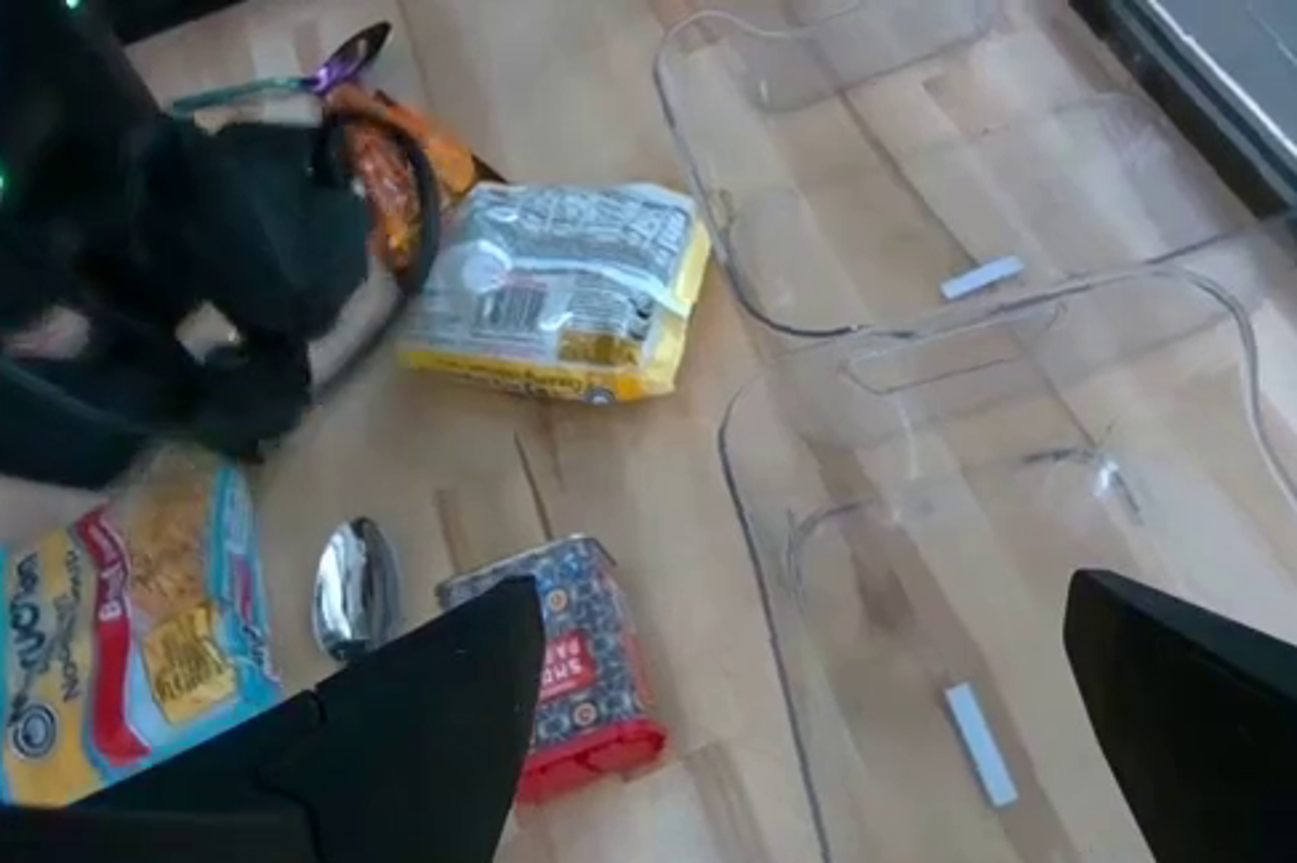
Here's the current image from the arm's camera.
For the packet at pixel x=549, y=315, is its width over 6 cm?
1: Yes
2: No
1: Yes
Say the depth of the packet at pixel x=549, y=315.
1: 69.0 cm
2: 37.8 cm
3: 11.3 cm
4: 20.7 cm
2: 37.8 cm
